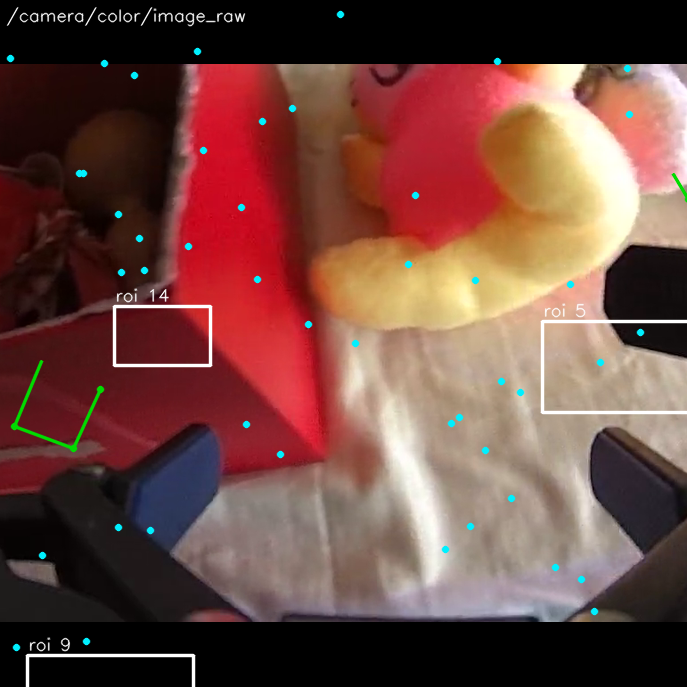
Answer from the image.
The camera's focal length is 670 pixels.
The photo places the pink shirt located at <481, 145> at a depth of 18.5 cm.
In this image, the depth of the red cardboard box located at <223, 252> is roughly 18.1 cm.
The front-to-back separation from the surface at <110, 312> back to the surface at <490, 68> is 6.9 cm.
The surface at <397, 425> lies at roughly 25.5 cm from the camera.
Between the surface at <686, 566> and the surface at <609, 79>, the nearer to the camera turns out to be the surface at <686, 566>.
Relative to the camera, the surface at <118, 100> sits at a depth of 30.6 cm.
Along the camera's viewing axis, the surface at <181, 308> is 14.9 cm out.
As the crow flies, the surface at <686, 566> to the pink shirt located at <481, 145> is 14.4 cm.
